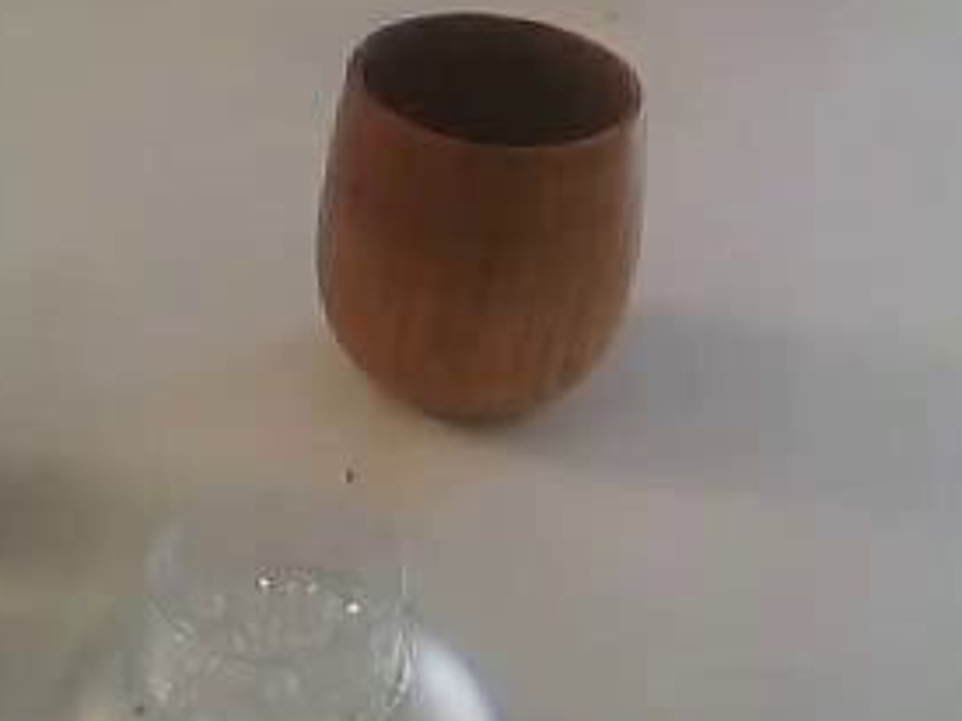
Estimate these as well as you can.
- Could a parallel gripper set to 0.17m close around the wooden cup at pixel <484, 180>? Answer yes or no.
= yes
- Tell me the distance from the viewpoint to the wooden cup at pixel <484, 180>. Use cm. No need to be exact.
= 37
